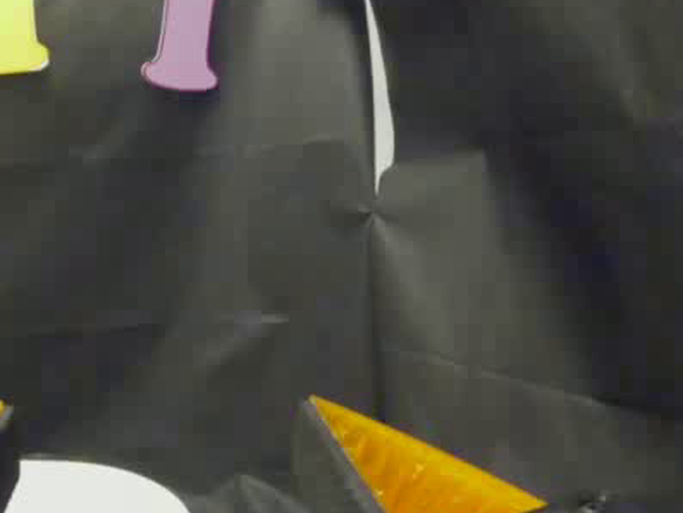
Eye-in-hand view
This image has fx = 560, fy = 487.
How much distance separates the camera from the black cloth wall near [14, 257]?
A: 297.0 centimetres
B: 518.2 centimetres
C: 97.5 centimetres
D: 170.2 centimetres
Answer:
C: 97.5 centimetres
From where this photo was taken, how far away is pixel [279, 388]?
A: 115.4 centimetres
B: 165.1 centimetres
C: 236.3 centimetres
D: 80.6 centimetres
Answer:
A: 115.4 centimetres
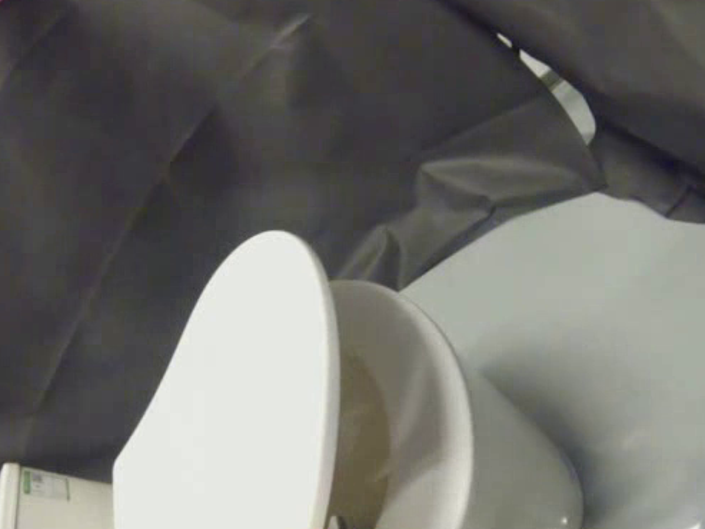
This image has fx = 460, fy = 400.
How much distance separates the camera from pixel [165, 332]?
A: 95.4 centimetres
B: 30.6 centimetres
C: 168.4 centimetres
D: 54.1 centimetres
Answer:
A: 95.4 centimetres
From where this photo was taken, how far away is pixel [641, 339]?
A: 27.4 centimetres
B: 50.7 centimetres
C: 14.8 centimetres
D: 94.0 centimetres
Answer:
B: 50.7 centimetres
